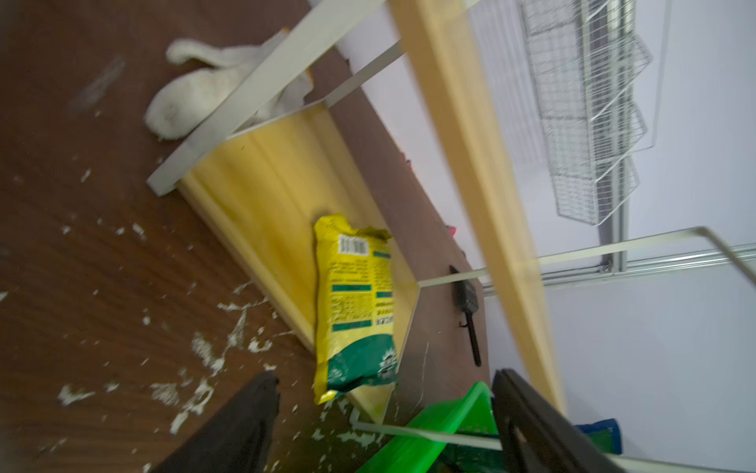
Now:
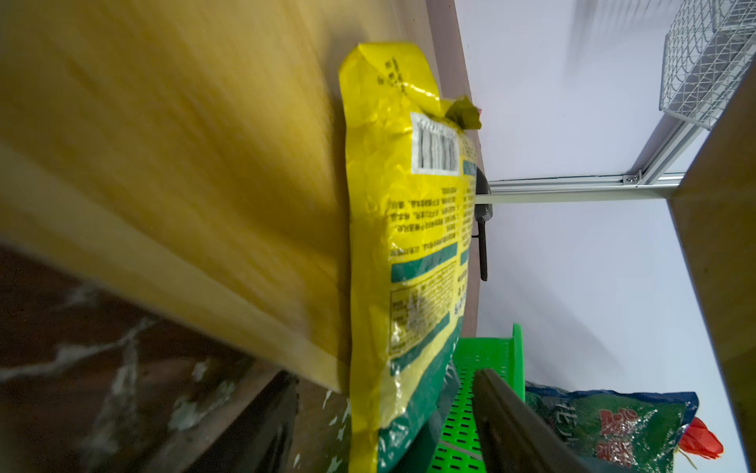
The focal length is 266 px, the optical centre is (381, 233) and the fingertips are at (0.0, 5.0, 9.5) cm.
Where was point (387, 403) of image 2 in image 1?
[330, 345]
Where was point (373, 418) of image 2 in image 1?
[325, 354]
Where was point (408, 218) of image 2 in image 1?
[337, 268]
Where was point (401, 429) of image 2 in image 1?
[341, 369]
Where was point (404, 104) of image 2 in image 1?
[335, 232]
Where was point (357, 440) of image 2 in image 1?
[319, 366]
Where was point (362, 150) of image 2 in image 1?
[321, 247]
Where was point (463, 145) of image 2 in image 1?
[375, 245]
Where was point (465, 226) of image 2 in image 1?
[377, 279]
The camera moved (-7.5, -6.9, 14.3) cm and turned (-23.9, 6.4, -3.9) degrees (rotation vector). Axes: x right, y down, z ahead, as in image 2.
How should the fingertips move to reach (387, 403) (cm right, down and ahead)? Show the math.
Match in image 1: (330, 345)
Lens distortion: small
Without the rotation = (330, 345) rotated by (23.9, -6.4, 3.9) degrees = (300, 225)
Disparity in y = 225 - 403 = -178 px
Pixels from centre = 225 - 233 = -8 px
Depth = (focal length * move down - pixels from centre * move ahead) / disparity = (266 * (-6.9) - (-8) * 14.3) / (-178) = (-1835.4 - (-114.4)) / (-178) = -1721 / (-178) = 9.7 cm
Right of the camera: about 0.2 cm
Down from the camera: about 5.8 cm
From the fingertips = (right, down, depth) - fingertips = (0.2, 5.8, 9.7) - (0.0, 5.0, 9.5) = (0.2, 0.8, 0.2) cm
Between the fingers? yes
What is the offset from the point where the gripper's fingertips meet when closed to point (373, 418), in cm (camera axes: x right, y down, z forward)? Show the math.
Match in image 1: (325, 354)
Lens distortion: small
Without the rotation = (325, 354) rotated by (23.9, -6.4, 3.9) degrees = (295, 233)
Disparity in y = 233 - 418 = -185 px
Pixels from centre = 233 - 233 = 0 px
Depth = (focal length * move down - pixels from centre * move ahead) / disparity = (266 * (-6.9) - 0 * 14.3) / (-185) = (-1835.4 - 0) / (-185) = -1835.4 / (-185) = 9.9 cm
Right of the camera: about -0.3 cm
Down from the camera: about 6.5 cm
From the fingertips = (right, down, depth) - fingertips = (-0.3, 6.5, 9.9) - (0.0, 5.0, 9.5) = (-0.3, 1.5, 0.4) cm
Between the fingers? maybe
